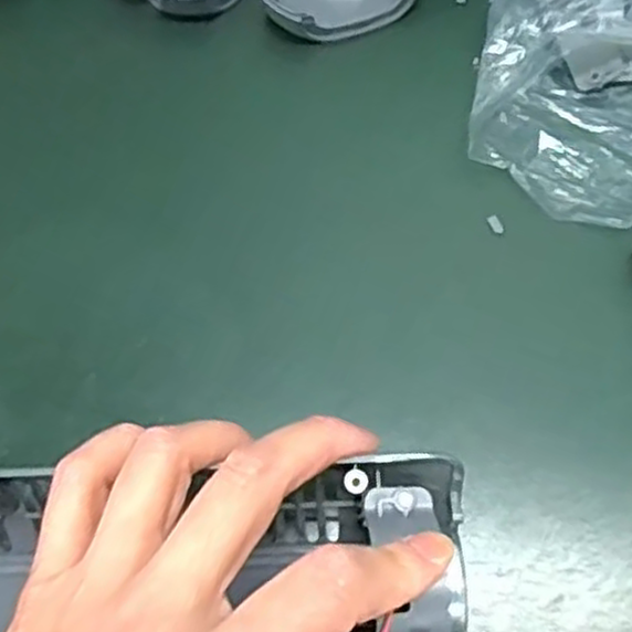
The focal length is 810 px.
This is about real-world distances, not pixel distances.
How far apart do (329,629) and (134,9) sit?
12.48 inches

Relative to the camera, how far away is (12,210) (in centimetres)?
37.5

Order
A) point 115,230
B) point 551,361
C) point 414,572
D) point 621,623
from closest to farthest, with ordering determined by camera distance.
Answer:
point 414,572, point 621,623, point 551,361, point 115,230

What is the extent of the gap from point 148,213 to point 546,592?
0.226 metres

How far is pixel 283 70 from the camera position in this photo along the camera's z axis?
0.384 m

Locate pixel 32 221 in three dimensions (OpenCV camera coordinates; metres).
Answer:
(-0.131, -0.044, 0.372)

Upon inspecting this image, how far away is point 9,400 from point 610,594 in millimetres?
239

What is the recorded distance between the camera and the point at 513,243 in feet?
1.131

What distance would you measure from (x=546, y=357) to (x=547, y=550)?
0.240ft

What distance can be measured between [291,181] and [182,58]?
3.50 inches

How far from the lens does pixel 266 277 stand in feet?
1.142

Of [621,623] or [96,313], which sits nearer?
[621,623]

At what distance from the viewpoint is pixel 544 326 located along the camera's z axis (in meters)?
0.331

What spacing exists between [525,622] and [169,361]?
0.166 metres

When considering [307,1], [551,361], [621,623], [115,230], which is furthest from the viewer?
[307,1]

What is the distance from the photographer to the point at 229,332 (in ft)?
1.112

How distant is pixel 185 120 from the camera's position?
1.239 feet

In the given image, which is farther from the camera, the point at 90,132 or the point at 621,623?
the point at 90,132

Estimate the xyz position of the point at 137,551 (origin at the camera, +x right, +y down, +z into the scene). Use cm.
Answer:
(-4.9, 6.5, 23.0)

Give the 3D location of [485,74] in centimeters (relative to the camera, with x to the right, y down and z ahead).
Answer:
(7.6, -10.8, 35.2)

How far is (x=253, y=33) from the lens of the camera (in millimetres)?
392

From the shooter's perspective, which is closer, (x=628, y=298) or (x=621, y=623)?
(x=621, y=623)

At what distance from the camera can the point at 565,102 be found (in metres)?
0.367
